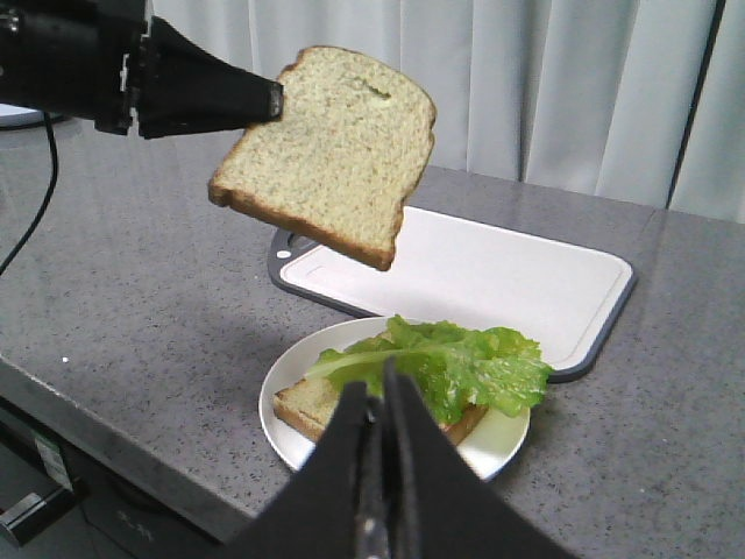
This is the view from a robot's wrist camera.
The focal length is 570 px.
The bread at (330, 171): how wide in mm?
95 mm

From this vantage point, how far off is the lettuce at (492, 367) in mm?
384 mm

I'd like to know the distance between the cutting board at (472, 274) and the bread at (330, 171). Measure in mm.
280 mm

